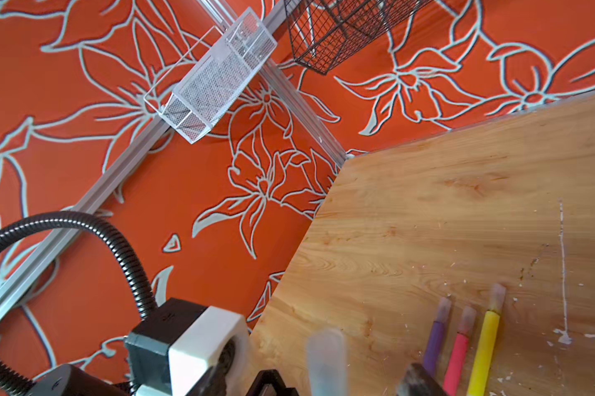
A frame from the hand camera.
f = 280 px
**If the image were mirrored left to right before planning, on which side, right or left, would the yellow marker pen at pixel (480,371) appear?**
left

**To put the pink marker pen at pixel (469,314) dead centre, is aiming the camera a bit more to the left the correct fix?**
no

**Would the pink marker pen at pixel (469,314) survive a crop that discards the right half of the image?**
no

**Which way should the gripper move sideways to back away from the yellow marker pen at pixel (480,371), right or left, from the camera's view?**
left

